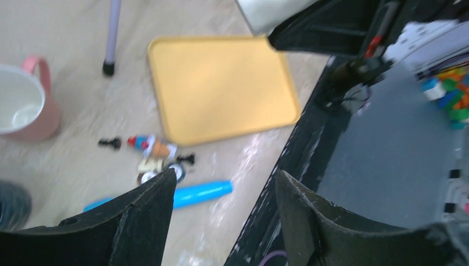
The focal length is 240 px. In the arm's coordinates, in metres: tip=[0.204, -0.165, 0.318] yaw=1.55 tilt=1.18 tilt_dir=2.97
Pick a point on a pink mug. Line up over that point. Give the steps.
Pink mug: pixel (35, 127)
Where the gripper would land: (172, 197)
Error right in the picture ≈ -0.186 m
Error up in the picture ≈ 0.076 m
Picture right, in the arm's axes = (cos(yaw), sin(yaw)) = (cos(1.55), sin(1.55)) = (0.021, 1.000)
Picture up, in the arm's axes = (-sin(yaw), cos(yaw)) = (-1.000, 0.021)
Move = error right · picture right + error up · picture up = -0.186 · (0.021, 1.000) + 0.076 · (-1.000, 0.021) = (-0.080, -0.184) m
Goal = tip + move = (0.204, -0.165) + (-0.080, -0.184) = (0.124, -0.349) m
Distance to move = √((-0.080)² + (-0.184)²) = 0.201 m
Lined up already (within 0.02 m)? 0.201 ≥ 0.02, so no
